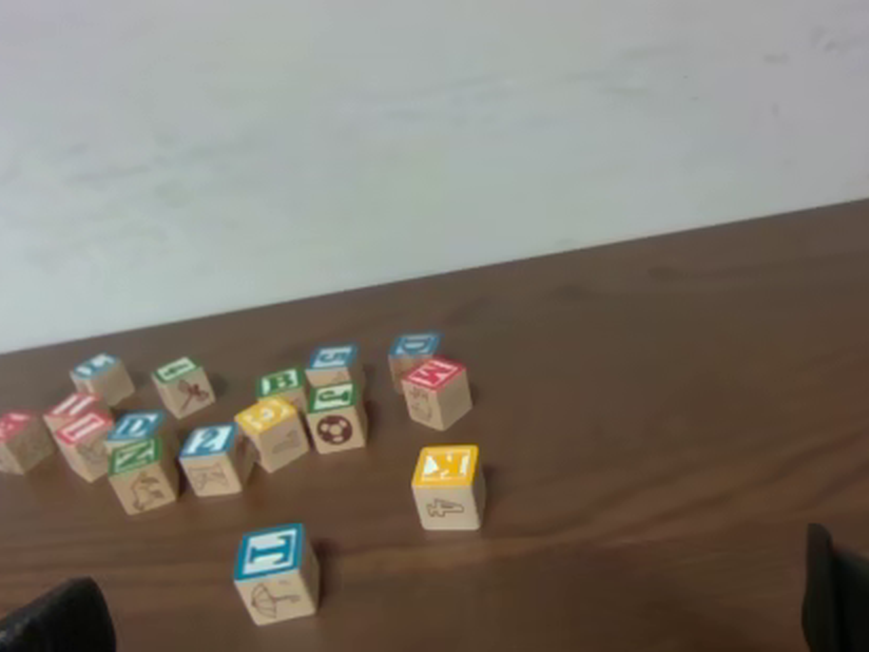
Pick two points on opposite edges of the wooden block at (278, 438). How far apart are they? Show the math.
True size ~ 4.1 cm
Endpoints: (259, 401), (290, 461)
Size in pixels = sqrt((290 - 259)**2 + (461 - 401)**2) = 68 px
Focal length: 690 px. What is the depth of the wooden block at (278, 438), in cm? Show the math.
Distance from the camera = focal length * true size / size in pixels = 690 * 4.1 / 68 = 41.6 cm
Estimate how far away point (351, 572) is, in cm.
33.3
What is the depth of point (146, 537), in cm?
38.3
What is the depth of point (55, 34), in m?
0.515
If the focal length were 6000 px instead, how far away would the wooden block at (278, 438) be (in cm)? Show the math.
Distance from the camera = focal length * true size / size in pixels = 6000 * 4.1 / 68 = 361.8 cm
